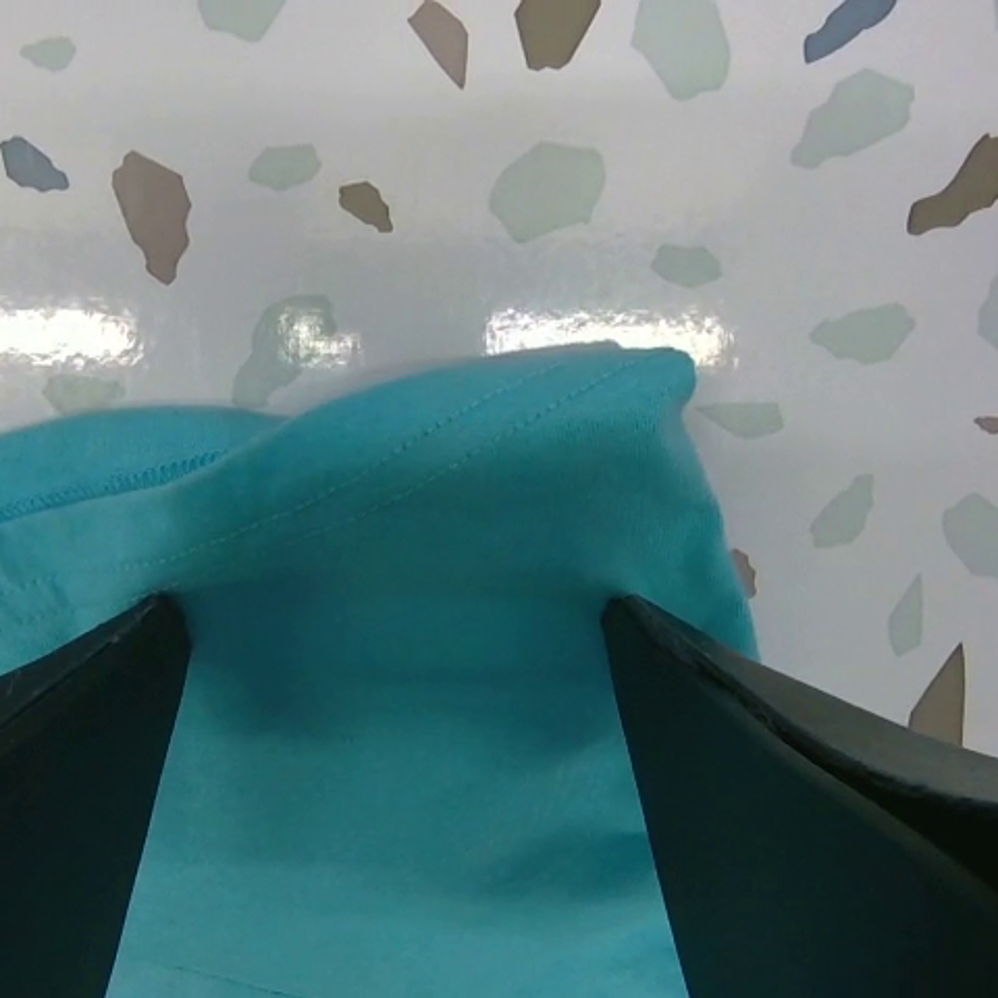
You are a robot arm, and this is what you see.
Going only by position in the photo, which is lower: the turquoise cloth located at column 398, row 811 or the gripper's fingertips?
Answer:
the turquoise cloth located at column 398, row 811
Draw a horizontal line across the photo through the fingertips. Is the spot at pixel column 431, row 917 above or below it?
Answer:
below
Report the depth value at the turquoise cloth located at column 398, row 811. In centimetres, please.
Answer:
15.7 centimeters
